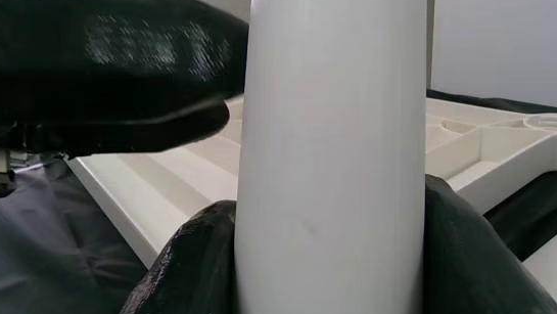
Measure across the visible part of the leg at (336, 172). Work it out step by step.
Actual size ≈ 3.3 cm
Edge pixels: (239, 171), (423, 174)
Size in pixels = √((423 - 239)² + (174 - 171)²) = 184 px
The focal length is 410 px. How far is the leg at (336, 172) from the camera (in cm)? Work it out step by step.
Distance from the camera = focal length · actual size / size in pixels = 410 · 3.3 / 184 = 7.4 cm
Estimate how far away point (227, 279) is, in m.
0.069
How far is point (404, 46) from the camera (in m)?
0.072
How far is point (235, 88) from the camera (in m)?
0.076
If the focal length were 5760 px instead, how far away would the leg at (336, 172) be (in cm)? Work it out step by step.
Distance from the camera = focal length · actual size / size in pixels = 5760 · 3.3 / 184 = 103.3 cm
